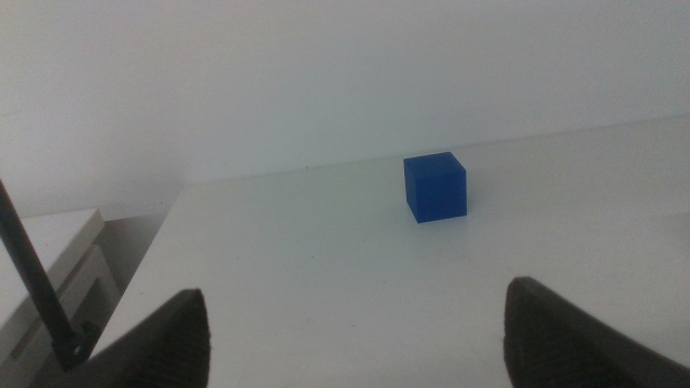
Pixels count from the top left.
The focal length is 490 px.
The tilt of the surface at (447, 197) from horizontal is 85°.
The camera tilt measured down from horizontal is 26°.
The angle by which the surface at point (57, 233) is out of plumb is 89°.
